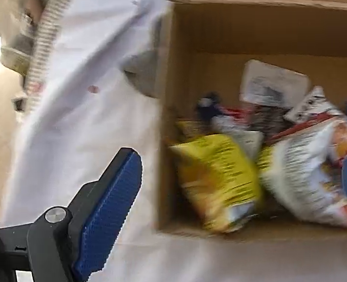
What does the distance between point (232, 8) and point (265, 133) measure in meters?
0.12

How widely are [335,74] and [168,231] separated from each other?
0.24m

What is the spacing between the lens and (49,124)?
0.36 meters

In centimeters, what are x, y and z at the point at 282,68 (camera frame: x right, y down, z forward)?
(11.3, -7.5, 29.2)

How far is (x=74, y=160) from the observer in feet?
1.14

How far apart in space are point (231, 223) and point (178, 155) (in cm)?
6.5

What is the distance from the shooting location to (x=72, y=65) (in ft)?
1.27

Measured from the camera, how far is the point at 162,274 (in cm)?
27.0

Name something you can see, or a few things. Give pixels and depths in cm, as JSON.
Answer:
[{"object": "yellow bag", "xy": [220, 176], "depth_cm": 22.3}, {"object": "white rice-cake pack", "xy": [303, 167], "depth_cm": 19.6}]

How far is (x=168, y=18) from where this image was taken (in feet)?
0.75

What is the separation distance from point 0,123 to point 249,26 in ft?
3.51

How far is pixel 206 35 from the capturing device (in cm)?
28.0

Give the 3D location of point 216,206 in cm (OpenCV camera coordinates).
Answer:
(2.9, 4.9, 21.7)

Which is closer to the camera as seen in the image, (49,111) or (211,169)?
(211,169)

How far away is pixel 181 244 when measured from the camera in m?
0.28

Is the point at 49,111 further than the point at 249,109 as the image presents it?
Yes

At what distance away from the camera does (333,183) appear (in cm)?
20.7

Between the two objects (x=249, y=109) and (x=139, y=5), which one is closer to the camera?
(x=249, y=109)
